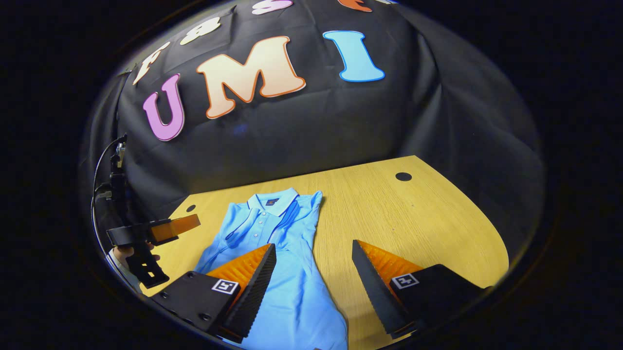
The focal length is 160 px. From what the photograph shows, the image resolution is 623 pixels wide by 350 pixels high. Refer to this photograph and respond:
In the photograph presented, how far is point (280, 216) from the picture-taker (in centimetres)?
40.1

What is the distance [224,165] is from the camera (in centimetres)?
54.3

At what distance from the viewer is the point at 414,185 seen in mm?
385

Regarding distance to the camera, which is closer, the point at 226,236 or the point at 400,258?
the point at 400,258

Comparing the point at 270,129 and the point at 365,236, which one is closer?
the point at 365,236

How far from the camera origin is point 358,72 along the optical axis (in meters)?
0.39

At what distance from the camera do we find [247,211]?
17.32 inches

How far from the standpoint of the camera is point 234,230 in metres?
0.34

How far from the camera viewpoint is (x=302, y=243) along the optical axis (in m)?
0.29

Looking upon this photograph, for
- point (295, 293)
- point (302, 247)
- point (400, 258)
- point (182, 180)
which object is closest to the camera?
point (400, 258)

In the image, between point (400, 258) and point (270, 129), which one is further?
point (270, 129)

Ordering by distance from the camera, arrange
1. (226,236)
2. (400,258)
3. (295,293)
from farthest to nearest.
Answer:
(226,236) → (295,293) → (400,258)

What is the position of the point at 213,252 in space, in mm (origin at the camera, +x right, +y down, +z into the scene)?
(-247, 210, 291)

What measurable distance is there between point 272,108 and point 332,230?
0.44 meters

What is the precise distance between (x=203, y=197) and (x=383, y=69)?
3.126 feet

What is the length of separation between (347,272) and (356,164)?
450mm

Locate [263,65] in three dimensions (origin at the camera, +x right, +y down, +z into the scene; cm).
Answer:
(-15.6, -41.5, 35.6)

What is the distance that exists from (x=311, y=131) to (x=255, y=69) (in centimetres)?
32.0

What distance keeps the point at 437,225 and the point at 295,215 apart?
348mm

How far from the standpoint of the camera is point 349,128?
499mm

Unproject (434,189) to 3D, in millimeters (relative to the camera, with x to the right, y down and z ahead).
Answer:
(355, 34, 345)

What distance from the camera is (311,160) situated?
1.836 feet

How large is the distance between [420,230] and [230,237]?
17.09 inches
